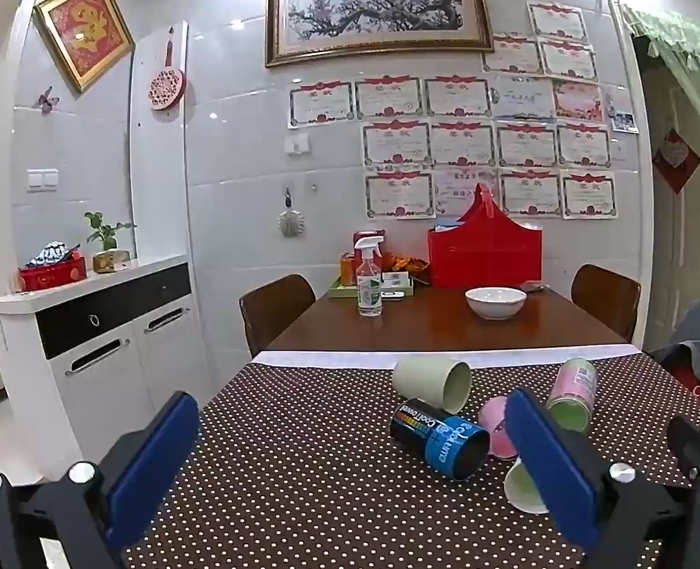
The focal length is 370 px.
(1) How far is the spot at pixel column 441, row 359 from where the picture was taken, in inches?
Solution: roughly 21.0in
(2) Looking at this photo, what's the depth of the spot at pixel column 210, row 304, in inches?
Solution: roughly 67.1in
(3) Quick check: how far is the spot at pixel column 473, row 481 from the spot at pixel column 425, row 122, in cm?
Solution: roughly 134.8cm
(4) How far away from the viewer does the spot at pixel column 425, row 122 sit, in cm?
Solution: roughly 137.8cm
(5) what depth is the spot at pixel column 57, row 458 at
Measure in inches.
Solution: roughly 35.5in
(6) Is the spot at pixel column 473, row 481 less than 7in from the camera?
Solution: nope
